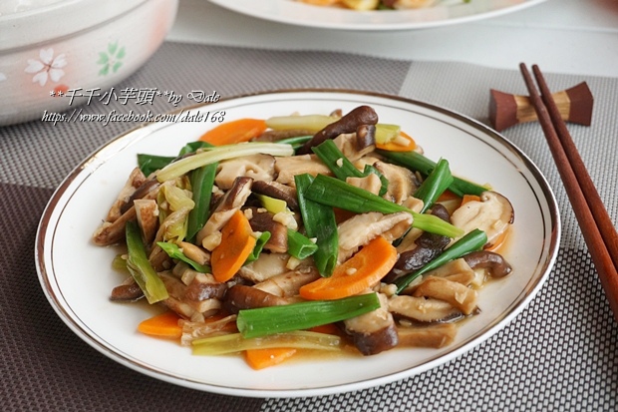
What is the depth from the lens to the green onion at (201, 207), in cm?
51.9
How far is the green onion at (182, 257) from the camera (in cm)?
48.2
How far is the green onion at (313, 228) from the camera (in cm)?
48.8
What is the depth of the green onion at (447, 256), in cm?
48.7
